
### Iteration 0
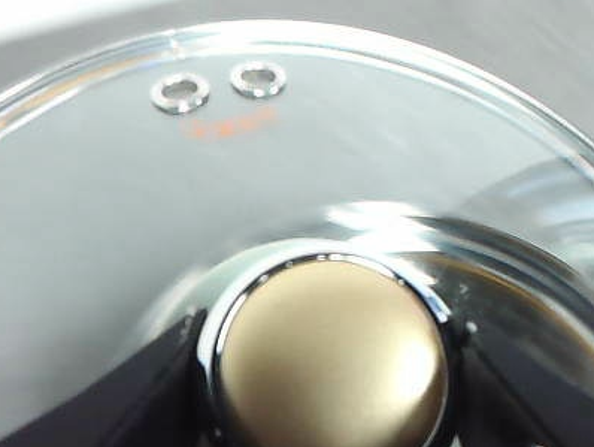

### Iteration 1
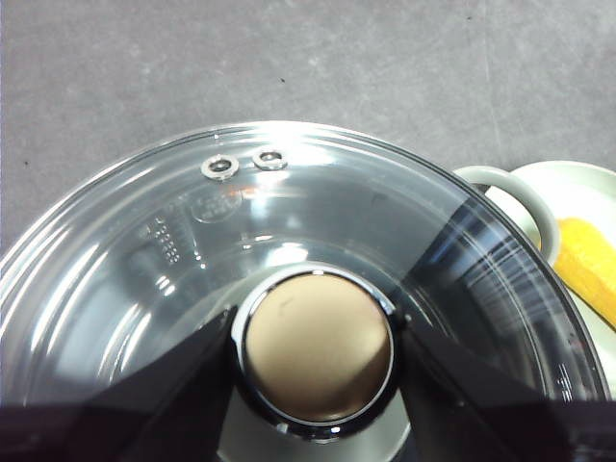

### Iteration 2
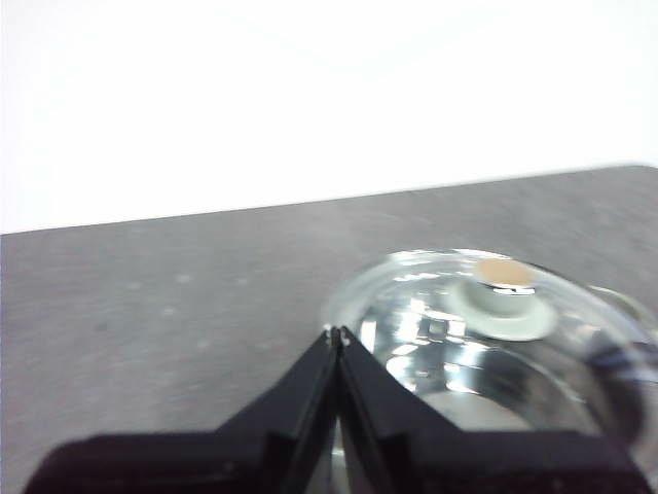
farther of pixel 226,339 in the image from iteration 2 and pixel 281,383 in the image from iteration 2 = pixel 226,339 in the image from iteration 2
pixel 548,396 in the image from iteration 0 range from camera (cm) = 7
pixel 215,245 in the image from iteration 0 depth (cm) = 19
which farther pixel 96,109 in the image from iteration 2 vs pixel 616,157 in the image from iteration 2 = pixel 616,157 in the image from iteration 2
